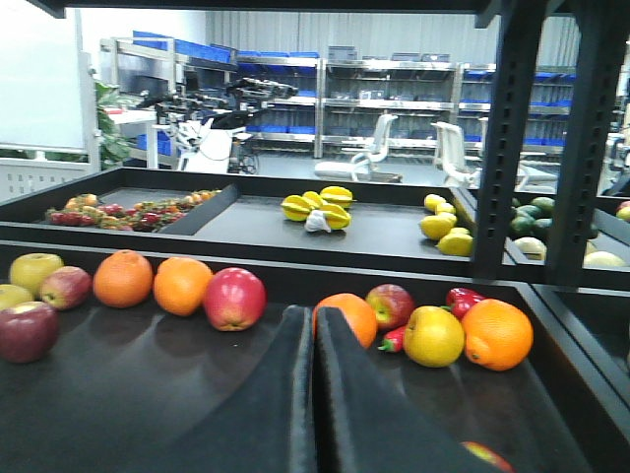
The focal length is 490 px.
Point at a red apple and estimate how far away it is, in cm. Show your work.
Location: (234, 300)
Edges: (234, 267), (234, 330)
Apparent size = 330 − 267 = 63 px
Physical size ≈ 9.7 cm
Depth = focal length × physical size ÷ apparent size = 490 × 9.7 ÷ 63 = 75.4 cm
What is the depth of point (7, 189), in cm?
170.4
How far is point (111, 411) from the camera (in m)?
0.58
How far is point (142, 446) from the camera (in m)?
0.52
